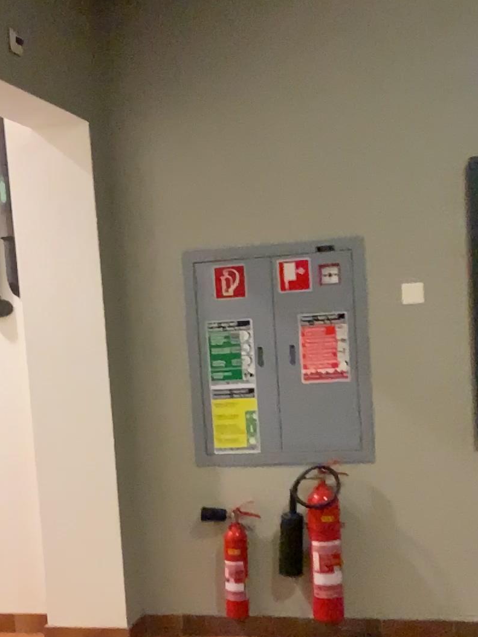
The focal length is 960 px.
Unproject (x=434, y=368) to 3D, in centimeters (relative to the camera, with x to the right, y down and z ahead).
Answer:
(81, 21, 402)

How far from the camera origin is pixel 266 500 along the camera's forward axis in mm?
4192

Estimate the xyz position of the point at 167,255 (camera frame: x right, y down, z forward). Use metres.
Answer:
(-0.32, -0.27, 4.29)

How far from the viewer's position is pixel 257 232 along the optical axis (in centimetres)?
420

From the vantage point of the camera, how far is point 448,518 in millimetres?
4000

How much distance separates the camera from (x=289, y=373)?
4166 mm

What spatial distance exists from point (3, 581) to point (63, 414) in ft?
3.17

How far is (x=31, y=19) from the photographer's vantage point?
3675 millimetres

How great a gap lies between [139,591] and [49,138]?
205cm

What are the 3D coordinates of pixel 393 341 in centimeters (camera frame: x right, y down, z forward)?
(65, 10, 405)

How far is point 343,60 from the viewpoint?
408cm

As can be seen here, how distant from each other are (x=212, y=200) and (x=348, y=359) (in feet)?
2.97

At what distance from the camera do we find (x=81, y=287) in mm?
4195

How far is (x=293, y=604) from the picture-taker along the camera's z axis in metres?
4.14

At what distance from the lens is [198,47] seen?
4.24 meters
